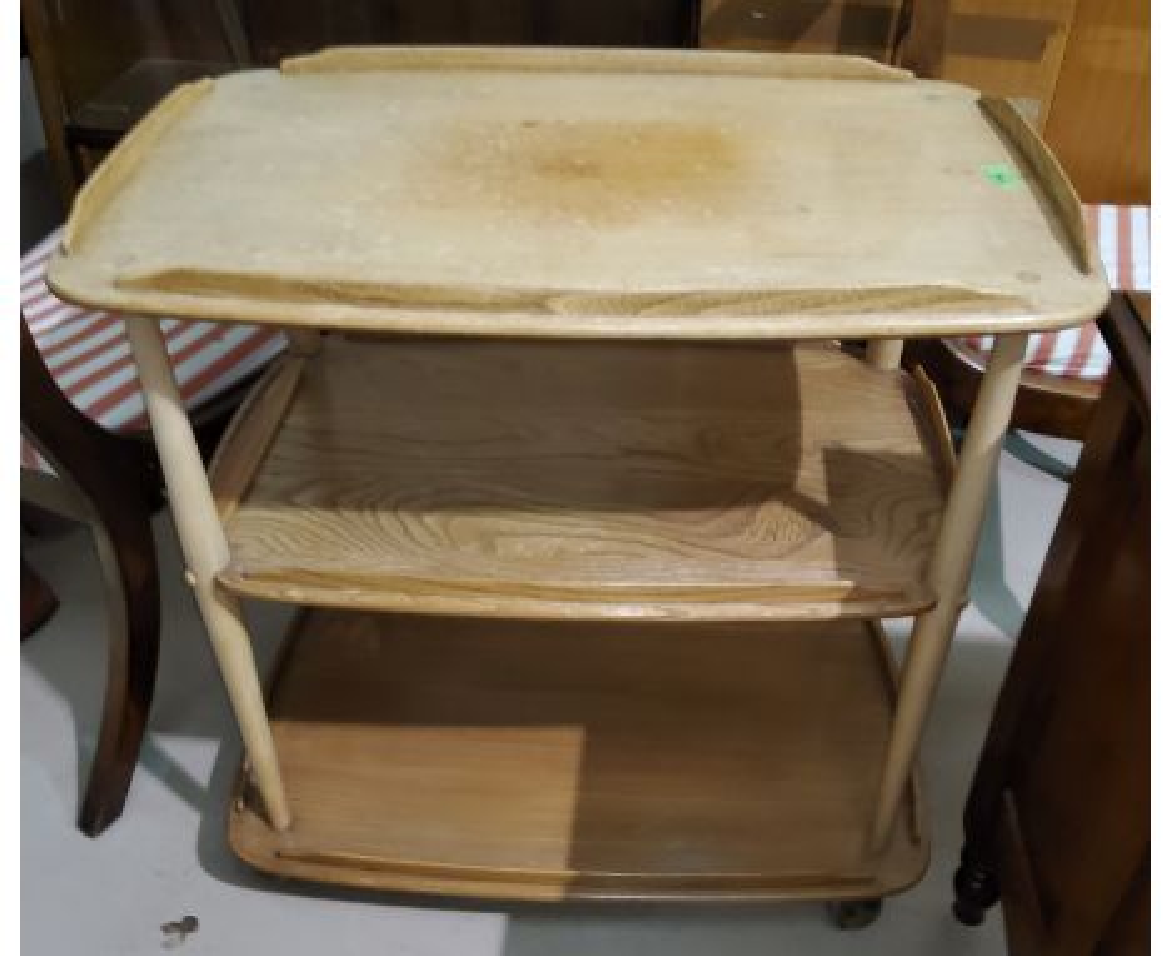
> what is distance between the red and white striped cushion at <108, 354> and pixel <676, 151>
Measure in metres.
0.60 meters
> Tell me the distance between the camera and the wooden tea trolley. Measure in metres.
1.46 meters
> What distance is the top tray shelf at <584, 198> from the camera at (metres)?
1.25 meters
